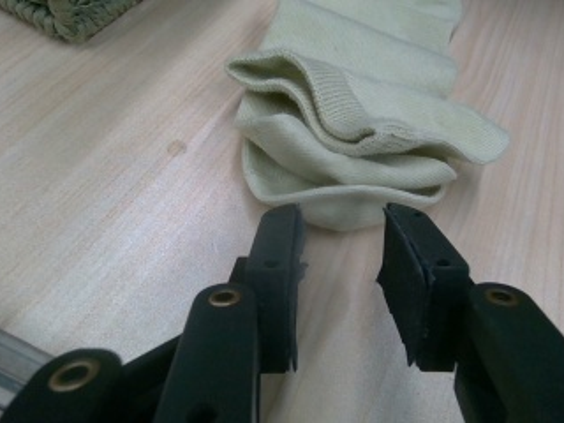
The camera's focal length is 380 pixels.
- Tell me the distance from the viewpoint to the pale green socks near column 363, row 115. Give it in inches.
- approximately 4.0 inches
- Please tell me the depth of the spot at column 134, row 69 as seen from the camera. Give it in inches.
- approximately 5.4 inches
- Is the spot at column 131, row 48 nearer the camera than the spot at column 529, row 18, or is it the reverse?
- the spot at column 131, row 48
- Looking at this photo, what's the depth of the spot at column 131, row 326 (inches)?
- approximately 3.9 inches
